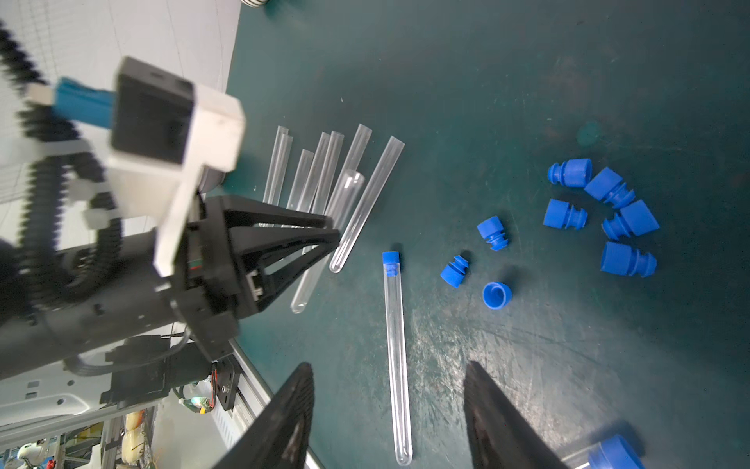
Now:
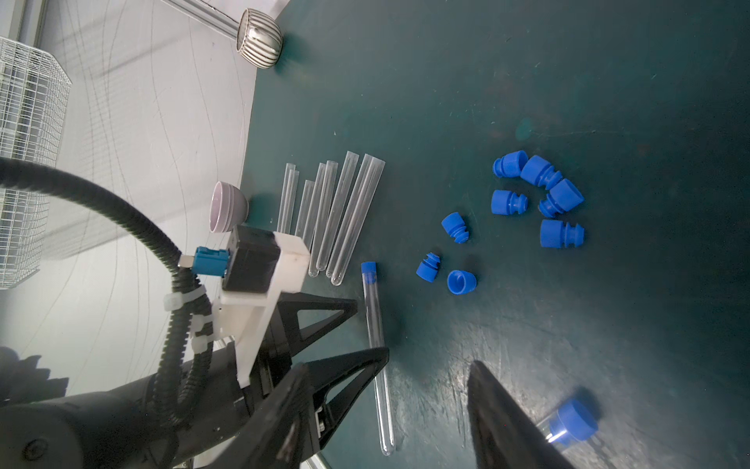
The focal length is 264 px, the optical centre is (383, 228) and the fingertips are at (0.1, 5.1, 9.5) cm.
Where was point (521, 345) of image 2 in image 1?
[558, 369]
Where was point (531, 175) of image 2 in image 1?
[600, 190]
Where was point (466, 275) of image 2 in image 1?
[504, 288]
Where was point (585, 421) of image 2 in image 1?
[633, 460]
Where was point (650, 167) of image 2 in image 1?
[747, 202]
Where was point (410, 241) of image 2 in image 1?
[433, 238]
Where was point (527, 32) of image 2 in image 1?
[606, 17]
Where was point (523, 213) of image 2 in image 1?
[579, 230]
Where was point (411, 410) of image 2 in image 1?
[418, 416]
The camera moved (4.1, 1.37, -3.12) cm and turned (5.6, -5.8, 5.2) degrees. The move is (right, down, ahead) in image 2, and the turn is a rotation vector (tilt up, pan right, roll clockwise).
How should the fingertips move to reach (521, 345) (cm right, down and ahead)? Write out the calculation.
Match in image 1: (558, 369)
Lens distortion: small
Corrected for the turn = (558, 369) rotated by (-5.6, 5.8, -5.2) degrees = (628, 397)
Disparity in x = 628 - 521 = 107 px
Pixels from centre = 628 - 383 = 245 px
Depth = (focal length × move right - pixels from centre × move ahead) / disparity = (264 × 4.1 - 245 × (-3.12)) / 107 = (1082.4 - (-764.4)) / 107 = 1846.8 / 107 = 17.3 cm
Right of the camera ≈ 9.1 cm
Down from the camera ≈ 7.1 cm
Offset = (right, down, depth) - fingertips = (9.1, 7.1, 17.3) - (0.1, 5.1, 9.5) = (9.0, 2.0, 7.8) cm
If I closed now, would that point be between the fingertips? no
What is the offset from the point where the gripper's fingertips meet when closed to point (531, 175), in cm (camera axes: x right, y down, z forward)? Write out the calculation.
Match in image 1: (600, 190)
Lens distortion: small
Corrected for the turn = (600, 190) rotated by (-5.6, 5.8, -5.2) degrees = (642, 191)
Disparity in x = 642 - 531 = 111 px
Pixels from centre = 642 - 383 = 259 px
Depth = (focal length × move right - pixels from centre × move ahead) / disparity = (264 × 4.1 - 259 × (-3.12)) / 111 = (1082.4 - (-808.08)) / 111 = 1890.48 / 111 = 17.0 cm
Right of the camera ≈ 9.5 cm
Down from the camera ≈ -3.2 cm
Offset = (right, down, depth) - fingertips = (9.5, -3.2, 17.0) - (0.1, 5.1, 9.5) = (9.4, -8.3, 7.5) cm
If I closed now, would that point be between the fingertips? no
